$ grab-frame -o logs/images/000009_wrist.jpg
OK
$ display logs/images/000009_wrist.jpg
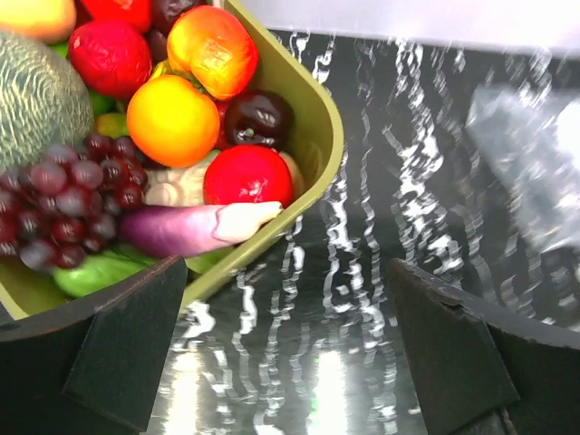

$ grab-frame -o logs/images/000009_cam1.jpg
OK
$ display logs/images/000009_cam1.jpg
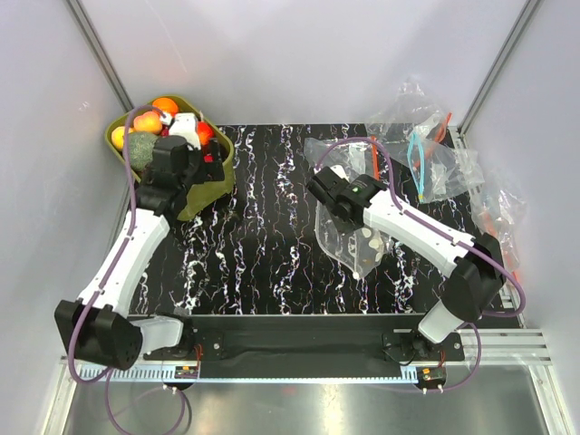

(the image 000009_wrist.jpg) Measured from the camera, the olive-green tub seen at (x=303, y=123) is 33.7 cm away.
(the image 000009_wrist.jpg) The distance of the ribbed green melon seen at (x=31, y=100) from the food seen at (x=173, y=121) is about 9.6 cm.
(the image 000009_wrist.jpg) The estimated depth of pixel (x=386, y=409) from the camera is 38.0 cm.
